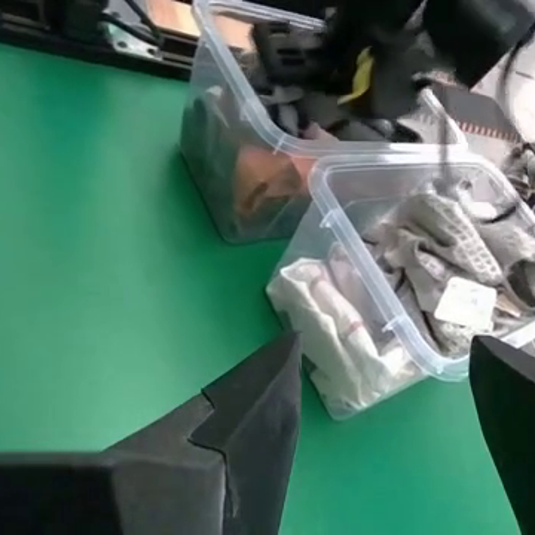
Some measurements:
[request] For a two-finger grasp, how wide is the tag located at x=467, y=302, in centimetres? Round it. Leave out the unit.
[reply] 3
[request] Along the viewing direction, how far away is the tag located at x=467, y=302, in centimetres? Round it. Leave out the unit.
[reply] 29
